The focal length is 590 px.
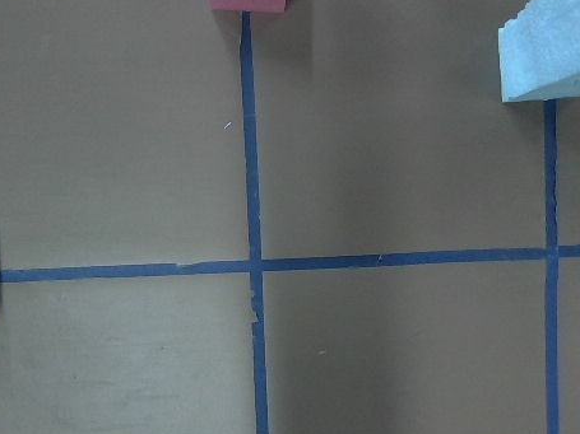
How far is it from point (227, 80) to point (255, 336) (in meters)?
0.207

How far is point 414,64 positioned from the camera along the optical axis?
484mm

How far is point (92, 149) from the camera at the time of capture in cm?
46.9

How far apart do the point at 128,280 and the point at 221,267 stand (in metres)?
0.076

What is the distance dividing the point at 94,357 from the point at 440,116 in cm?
34.0

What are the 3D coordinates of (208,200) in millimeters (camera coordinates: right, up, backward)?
(-66, 13, -474)

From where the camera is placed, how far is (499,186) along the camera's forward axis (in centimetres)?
48.8

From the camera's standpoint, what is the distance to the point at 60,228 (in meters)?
0.467

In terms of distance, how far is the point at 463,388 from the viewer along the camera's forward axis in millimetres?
487

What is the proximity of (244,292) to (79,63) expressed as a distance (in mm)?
225

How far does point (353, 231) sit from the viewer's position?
481 millimetres

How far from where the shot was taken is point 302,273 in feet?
1.570

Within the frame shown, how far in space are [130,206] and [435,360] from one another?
10.92 inches

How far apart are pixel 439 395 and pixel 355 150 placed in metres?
0.211

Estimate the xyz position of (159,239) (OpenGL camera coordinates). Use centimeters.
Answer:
(-10.5, -1.8, -47.2)

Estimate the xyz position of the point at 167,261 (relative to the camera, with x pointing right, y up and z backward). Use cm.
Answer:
(-9.9, -3.6, -47.2)

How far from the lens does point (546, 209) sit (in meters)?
0.490

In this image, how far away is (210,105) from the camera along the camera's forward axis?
1.556 ft
